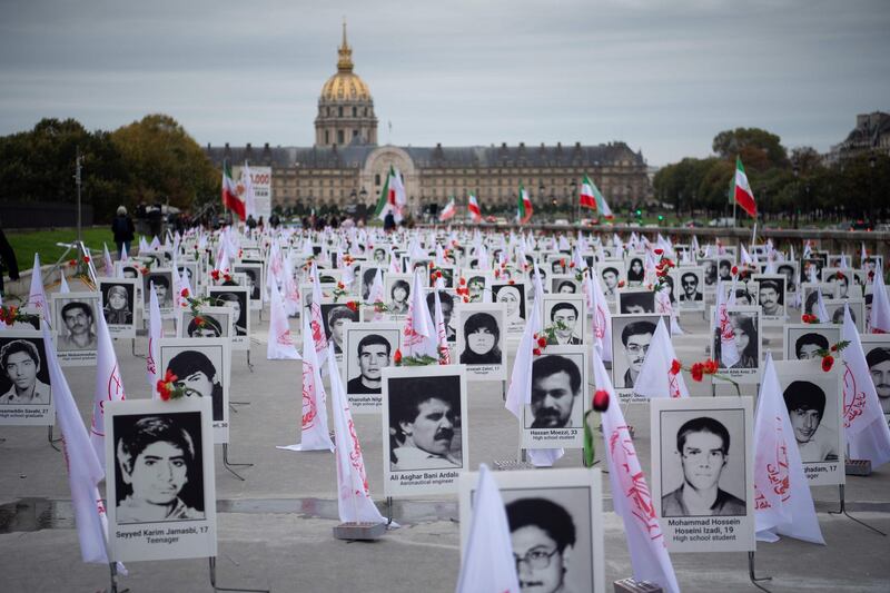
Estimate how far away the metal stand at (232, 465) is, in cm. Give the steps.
Endpoints: (223, 443), (252, 466)
Actual size ≈ 30.2 cm
Apparent size = sqrt((252 - 223)^2 + (466 - 443)^2) = 37 px
Focal length ≈ 1290 px
Distance from the camera = focal length * actual size / apparent size = 1290 * 30.2 / 37 = 1052.9 cm
